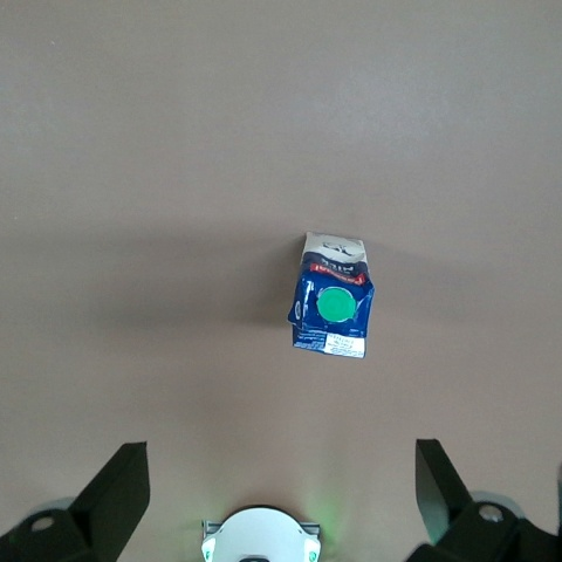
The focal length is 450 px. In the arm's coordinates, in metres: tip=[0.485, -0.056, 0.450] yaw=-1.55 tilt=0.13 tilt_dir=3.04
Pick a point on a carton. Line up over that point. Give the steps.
Carton: pixel (334, 308)
Spot straight below the gripper: (302, 273)
Gap right in the picture ≈ 0.029 m
Gap up in the picture ≈ -0.026 m
Picture right, in the arm's axes = (cos(yaw), sin(yaw)) = (cos(-1.55), sin(-1.55)) = (0.021, -1.000)
Picture up, in the arm's axes = (-sin(yaw), cos(yaw)) = (1.000, 0.021)
Move = gap right × picture right + gap up × picture up = 0.029 × (0.021, -1.000) + (-0.026) × (1.000, 0.021) = (-0.025, -0.030) m
New position = tip + move = (0.485, -0.056) + (-0.025, -0.030) = (0.460, -0.086) m
Length of the move = √((-0.025)² + (-0.030)²) = 0.039 m
Already lined up (within 0.02 m)? 0.039 ≥ 0.02, so no
